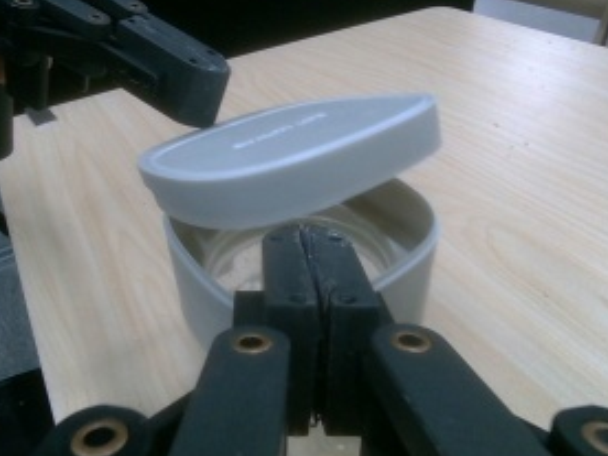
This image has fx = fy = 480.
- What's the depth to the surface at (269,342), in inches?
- 2.7 in, roughly.
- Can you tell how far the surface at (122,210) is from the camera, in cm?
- Around 32.9 cm.
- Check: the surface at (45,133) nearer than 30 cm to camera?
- Nope.
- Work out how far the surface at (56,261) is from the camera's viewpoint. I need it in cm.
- Approximately 29.0 cm.
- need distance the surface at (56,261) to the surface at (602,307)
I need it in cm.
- Roughly 30.9 cm.
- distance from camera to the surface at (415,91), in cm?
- That's 46.3 cm.
